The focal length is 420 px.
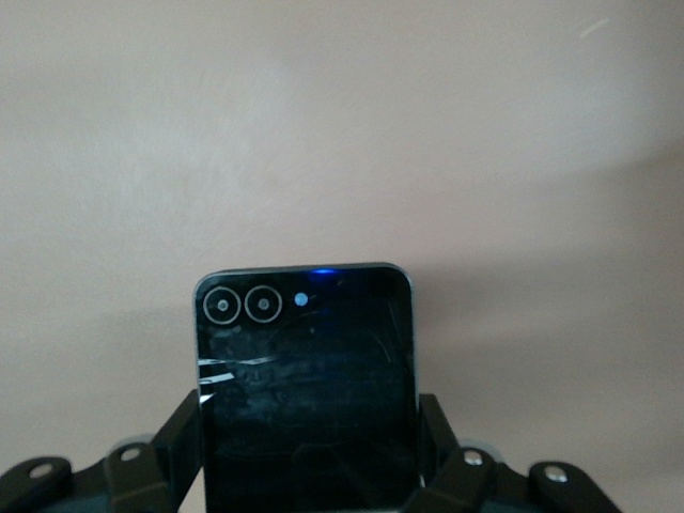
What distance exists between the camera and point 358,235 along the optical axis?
0.258 metres

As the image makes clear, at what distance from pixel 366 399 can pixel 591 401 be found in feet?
0.682

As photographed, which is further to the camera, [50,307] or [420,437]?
[50,307]

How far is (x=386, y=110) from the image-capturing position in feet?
0.831

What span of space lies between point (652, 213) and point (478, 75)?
14.5cm

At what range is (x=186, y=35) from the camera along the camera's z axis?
9.61 inches

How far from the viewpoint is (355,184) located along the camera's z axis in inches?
10.06

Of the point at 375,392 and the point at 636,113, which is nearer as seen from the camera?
the point at 375,392

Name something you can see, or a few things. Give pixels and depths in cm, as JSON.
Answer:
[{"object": "squarish black phone", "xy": [307, 386], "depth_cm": 14.4}]

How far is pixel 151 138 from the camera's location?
9.74 inches

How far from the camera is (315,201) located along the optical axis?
255 mm

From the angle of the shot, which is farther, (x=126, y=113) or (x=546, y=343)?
(x=546, y=343)

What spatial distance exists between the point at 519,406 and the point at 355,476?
0.171m

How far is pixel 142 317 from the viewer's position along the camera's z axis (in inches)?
10.03

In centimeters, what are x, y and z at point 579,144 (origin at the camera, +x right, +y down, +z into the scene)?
(14.9, -7.2, 26.1)

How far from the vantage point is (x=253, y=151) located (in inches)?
9.88

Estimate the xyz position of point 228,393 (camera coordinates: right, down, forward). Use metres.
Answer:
(-0.040, 0.047, 0.143)

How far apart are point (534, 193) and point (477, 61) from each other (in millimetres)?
90
